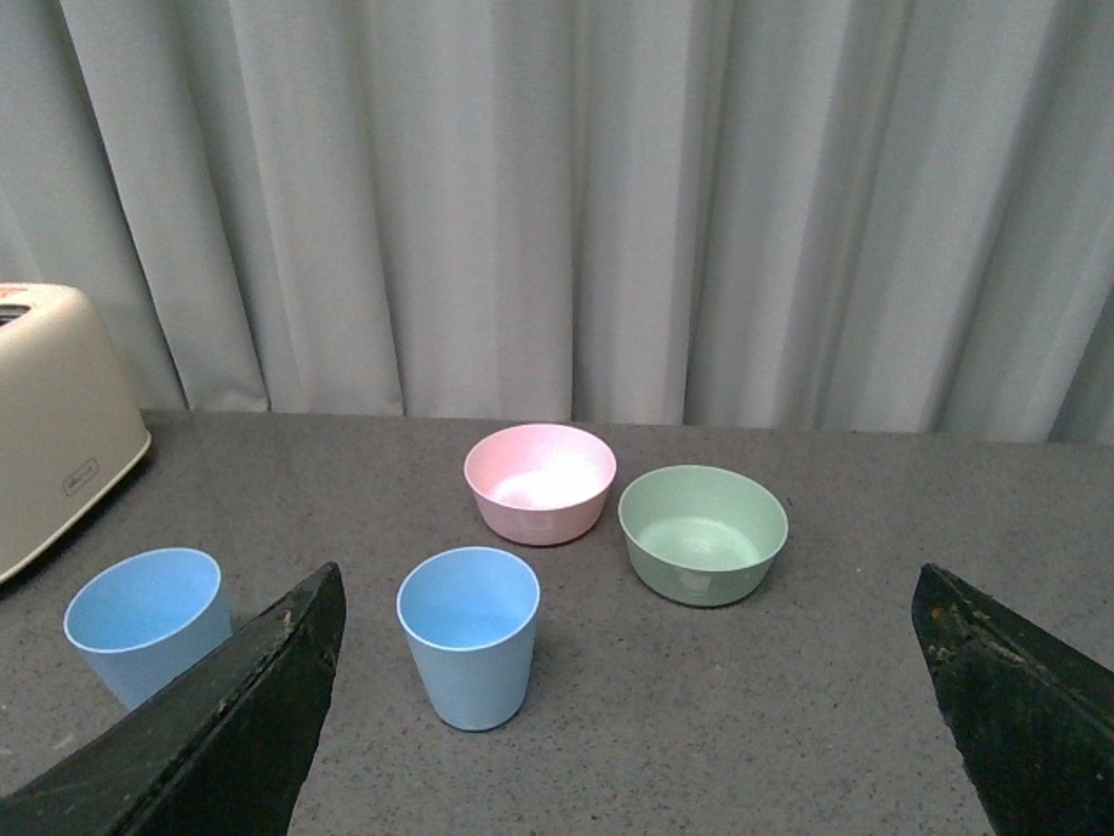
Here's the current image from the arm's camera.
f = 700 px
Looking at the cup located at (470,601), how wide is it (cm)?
6.5 cm
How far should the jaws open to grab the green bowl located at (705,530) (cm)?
11.5 cm
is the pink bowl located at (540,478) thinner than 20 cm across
Yes
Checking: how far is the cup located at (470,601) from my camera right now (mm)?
417 mm
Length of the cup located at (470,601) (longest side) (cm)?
10.2 cm
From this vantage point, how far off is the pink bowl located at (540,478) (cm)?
60.8 cm
